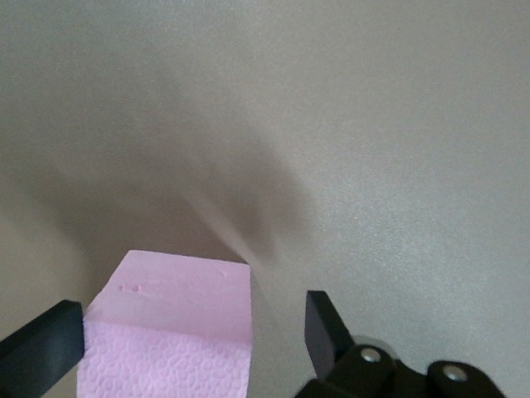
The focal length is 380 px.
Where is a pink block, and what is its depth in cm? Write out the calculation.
Position in the image: (168, 326)
Opposite edges: (85, 324), (251, 324)
Apparent span = 251 − 85 = 166 px
Physical span ≈ 5.8 cm
Distance = focal length × physical span / apparent span = 380 × 5.8 / 166 = 13.3 cm
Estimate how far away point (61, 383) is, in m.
0.20
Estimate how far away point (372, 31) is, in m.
0.17
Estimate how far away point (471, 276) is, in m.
0.18
